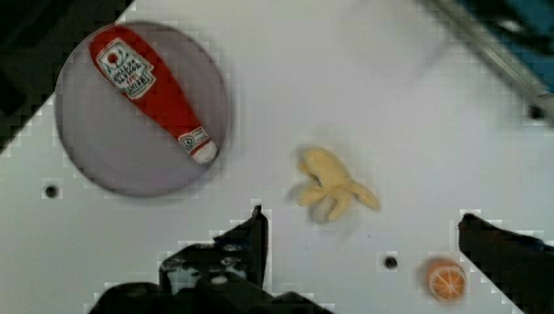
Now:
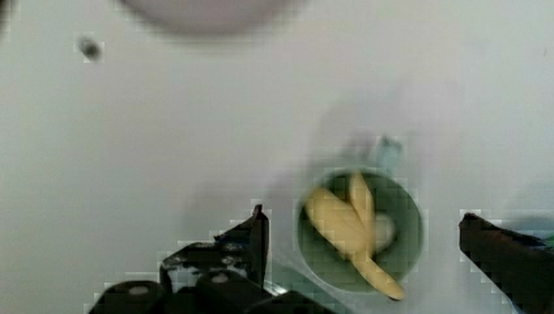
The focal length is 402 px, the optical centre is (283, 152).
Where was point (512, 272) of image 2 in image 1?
on the gripper
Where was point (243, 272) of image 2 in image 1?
on the gripper
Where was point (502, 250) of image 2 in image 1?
on the gripper
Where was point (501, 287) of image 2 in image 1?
on the gripper
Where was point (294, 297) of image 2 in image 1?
on the gripper
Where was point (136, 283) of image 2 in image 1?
on the gripper
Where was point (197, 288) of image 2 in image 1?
on the gripper
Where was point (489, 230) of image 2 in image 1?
on the gripper
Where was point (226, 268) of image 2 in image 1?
on the gripper
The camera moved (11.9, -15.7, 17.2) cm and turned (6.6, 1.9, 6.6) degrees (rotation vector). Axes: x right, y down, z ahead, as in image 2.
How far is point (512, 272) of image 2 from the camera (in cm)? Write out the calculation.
In image 1: it moves with the camera, so can't triangulate
Estimated depth ≈ 13.3 cm
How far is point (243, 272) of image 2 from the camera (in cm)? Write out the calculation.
In image 1: it moves with the camera, so can't triangulate
Estimated depth ≈ 10.8 cm
